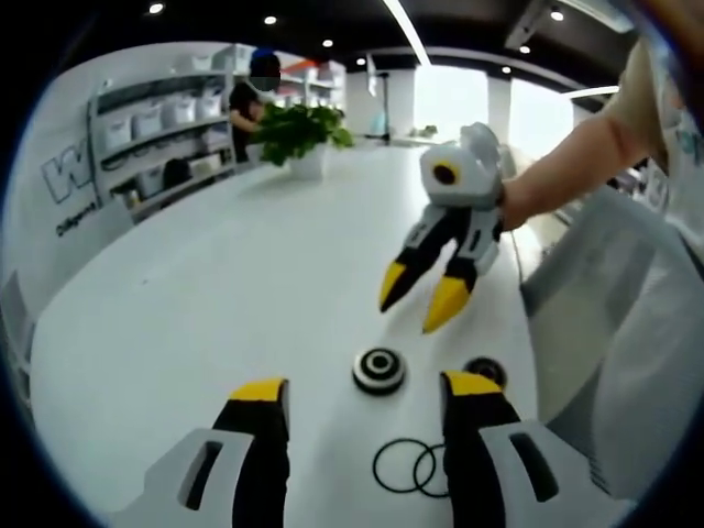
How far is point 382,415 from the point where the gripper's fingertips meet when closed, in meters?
0.065

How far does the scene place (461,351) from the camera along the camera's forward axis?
0.647ft

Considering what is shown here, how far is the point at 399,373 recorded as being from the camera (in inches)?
6.53

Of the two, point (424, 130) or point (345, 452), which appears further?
point (424, 130)

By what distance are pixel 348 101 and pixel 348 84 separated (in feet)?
1.435

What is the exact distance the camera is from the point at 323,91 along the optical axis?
316.4 centimetres

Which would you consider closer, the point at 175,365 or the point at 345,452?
the point at 345,452

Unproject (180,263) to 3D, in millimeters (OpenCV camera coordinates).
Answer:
(-336, -14, 344)

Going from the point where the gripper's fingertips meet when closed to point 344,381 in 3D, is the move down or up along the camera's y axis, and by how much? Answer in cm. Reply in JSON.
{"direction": "down", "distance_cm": 3.3}

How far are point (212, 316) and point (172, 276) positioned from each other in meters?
0.170

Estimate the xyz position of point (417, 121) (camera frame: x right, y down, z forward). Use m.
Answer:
(1.185, -3.133, 4.100)

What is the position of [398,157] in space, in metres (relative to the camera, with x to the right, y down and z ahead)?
(0.208, -0.622, 1.173)

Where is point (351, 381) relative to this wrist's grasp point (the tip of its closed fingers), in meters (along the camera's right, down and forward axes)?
(-0.011, 0.033, 0.064)

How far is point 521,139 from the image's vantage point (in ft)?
11.168

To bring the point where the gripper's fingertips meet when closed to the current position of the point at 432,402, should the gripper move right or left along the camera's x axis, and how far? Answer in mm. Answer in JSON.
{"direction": "right", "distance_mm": 54}

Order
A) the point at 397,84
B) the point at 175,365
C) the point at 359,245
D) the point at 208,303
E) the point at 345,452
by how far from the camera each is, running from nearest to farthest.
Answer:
the point at 345,452 < the point at 175,365 < the point at 208,303 < the point at 359,245 < the point at 397,84

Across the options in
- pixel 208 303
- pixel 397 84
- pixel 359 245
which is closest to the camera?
pixel 208 303

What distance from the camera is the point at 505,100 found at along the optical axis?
319.5 centimetres

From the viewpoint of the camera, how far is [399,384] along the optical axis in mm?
169

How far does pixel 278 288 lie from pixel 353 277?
0.096 m

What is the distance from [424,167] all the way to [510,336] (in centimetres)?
19.4

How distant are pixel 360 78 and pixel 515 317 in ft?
17.601

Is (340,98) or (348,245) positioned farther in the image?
(340,98)

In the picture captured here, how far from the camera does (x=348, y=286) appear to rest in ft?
0.927

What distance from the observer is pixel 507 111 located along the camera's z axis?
10.859 feet

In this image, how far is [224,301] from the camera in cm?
26.1

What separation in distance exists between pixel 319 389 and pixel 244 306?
14.4 cm
